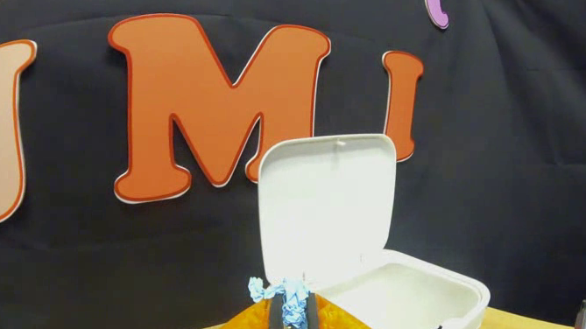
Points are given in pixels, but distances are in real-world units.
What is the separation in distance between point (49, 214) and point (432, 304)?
1.964ft

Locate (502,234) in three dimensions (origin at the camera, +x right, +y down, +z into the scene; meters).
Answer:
(0.633, 0.231, 0.648)

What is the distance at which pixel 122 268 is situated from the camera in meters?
0.391

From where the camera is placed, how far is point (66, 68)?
0.283 metres

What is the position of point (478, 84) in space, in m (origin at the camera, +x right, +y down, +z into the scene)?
(0.580, -0.291, 0.707)

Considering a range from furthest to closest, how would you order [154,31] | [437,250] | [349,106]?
[437,250]
[349,106]
[154,31]

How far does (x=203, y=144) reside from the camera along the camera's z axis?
1.379 feet

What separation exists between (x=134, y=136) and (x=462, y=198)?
855mm

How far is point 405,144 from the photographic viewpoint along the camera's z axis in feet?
2.218

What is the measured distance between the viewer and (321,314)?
0.362 ft

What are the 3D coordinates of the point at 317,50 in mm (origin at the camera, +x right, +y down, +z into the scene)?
(47, -248, 494)

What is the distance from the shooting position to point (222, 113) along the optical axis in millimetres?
425

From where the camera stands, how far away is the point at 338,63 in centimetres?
52.8

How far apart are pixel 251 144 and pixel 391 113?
35.8cm

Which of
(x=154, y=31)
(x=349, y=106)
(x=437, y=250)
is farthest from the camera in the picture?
(x=437, y=250)

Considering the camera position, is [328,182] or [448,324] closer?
[448,324]

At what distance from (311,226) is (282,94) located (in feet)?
0.862

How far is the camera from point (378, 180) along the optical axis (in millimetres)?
394

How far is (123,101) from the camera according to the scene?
0.343 metres

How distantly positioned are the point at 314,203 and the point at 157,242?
284 mm

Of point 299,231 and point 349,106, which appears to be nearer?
point 299,231

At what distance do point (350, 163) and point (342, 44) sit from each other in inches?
12.90

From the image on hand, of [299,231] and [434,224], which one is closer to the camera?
[299,231]
